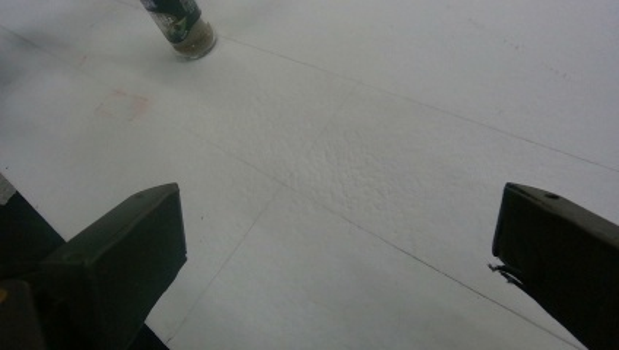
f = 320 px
What's the depth of point (101, 66) in this frame, in inches? Round it.
I'd estimate 12 in.

Please estimate how far point (241, 277) lies from point (456, 158). I need it in inches. Round it.
About 6 in.

What depth does the camera see point (231, 276) at, in inches? Round it.
About 7 in.

camera to point (240, 101) distance pls
I need it in inches. Round it.
It's about 9 in away.

I want to know how far point (456, 158) is from the camera. I need it in inches. Round it.
Its depth is about 7 in.

